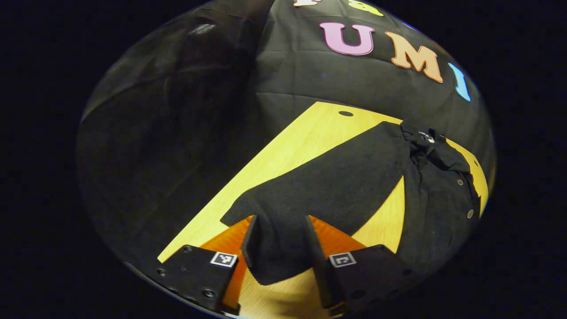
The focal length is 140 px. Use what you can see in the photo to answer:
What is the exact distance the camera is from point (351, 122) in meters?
0.34

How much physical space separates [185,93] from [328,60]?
27.49 inches

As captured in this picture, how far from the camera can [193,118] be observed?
37.2 cm

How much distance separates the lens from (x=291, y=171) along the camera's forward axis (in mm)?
184

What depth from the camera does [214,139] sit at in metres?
0.51

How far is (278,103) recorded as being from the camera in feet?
2.57

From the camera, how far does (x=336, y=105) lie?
51.6 cm

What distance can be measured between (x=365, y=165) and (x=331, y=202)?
9.9 centimetres

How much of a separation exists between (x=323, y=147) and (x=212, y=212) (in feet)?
0.66

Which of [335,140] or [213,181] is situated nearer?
[335,140]

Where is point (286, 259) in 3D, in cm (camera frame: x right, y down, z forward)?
(0.2, 9.3, 9.0)

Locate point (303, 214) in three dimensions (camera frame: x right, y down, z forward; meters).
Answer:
(0.020, 0.061, 0.131)

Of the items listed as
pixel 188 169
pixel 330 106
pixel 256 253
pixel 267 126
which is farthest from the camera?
pixel 267 126

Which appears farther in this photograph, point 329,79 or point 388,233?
point 329,79

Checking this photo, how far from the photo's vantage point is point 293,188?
161 millimetres

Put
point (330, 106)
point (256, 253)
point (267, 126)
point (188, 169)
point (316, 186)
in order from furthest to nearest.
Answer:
point (267, 126)
point (330, 106)
point (188, 169)
point (316, 186)
point (256, 253)

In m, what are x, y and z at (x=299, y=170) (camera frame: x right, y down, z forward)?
(0.022, 0.014, 0.187)

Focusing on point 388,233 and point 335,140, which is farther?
point 335,140

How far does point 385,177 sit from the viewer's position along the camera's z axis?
0.17 meters

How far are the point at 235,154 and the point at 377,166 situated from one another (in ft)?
2.11

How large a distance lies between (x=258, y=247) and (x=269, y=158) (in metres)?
0.14

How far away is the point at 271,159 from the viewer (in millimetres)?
209

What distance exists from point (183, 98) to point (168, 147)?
0.17 m
